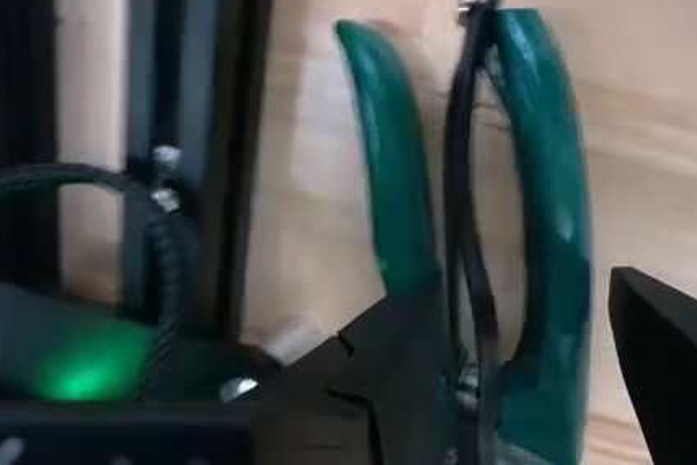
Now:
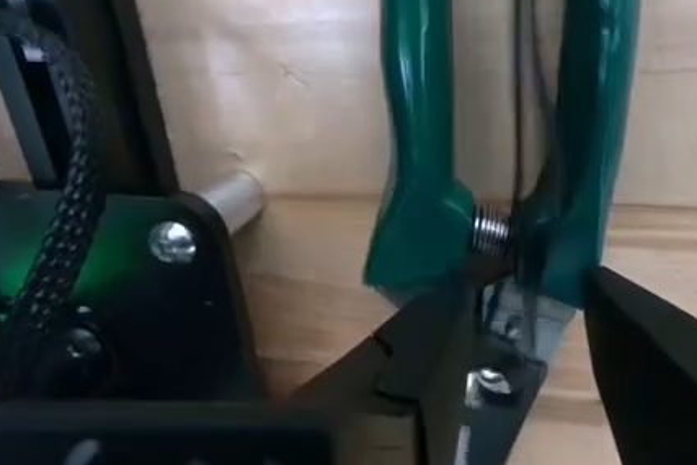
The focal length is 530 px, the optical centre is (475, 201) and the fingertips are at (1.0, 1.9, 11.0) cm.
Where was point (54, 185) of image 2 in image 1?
[140, 314]
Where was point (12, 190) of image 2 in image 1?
[97, 312]
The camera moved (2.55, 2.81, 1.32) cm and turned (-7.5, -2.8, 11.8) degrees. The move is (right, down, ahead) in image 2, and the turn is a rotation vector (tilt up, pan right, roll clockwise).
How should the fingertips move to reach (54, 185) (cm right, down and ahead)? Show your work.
Match in image 1: (140, 314)
Lens distortion: small
Without the rotation = (140, 314) rotated by (7.5, 2.8, -11.8) degrees = (205, 301)
Shift in x = 205 - 54 = 151 px
Pixels from centre = 205 - 475 = -270 px
Depth = (focal length · move right - pixels from centre · move ahead) / shift = (530 · 2.55 - (-270) · 1.32) / 151 = (1351.5 - (-356.4)) / 151 = 1707.9 / 151 = 11.3 cm
Right of the camera = (x - centre x) · depth / focal length = (54 - 475) · 11.3 / 530 = -9.0 cm
Down from the camera = (y - centre y) · depth / focal length = (185 - 201) · 11.3 / 530 = -0.3 cm
From the fingertips = (right, down, depth) - fingertips = (-9.0, -0.3, 11.3) - (1.0, 1.9, 11.0) = (-10.0, -2.2, 0.3) cm
Between the fingers? no
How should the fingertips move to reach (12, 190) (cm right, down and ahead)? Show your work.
Match in image 1: (97, 312)
Lens distortion: small
Without the rotation = (97, 312) rotated by (7.5, 2.8, -11.8) degrees = (166, 307)
Shift in x = 166 - 12 = 154 px
Pixels from centre = 166 - 475 = -309 px
Depth = (focal length · move right - pixels from centre · move ahead) / shift = (530 · 2.55 - (-309) · 1.32) / 154 = (1351.5 - (-407.88)) / 154 = 1759.38 / 154 = 11.4 cm
Right of the camera = (x - centre x) · depth / focal length = (12 - 475) · 11.4 / 530 = -10.0 cm
Down from the camera = (y - centre y) · depth / focal length = (190 - 201) · 11.4 / 530 = -0.2 cm
From the fingertips = (right, down, depth) - fingertips = (-10.0, -0.2, 11.4) - (1.0, 1.9, 11.0) = (-11.0, -2.1, 0.4) cm
Between the fingers? no
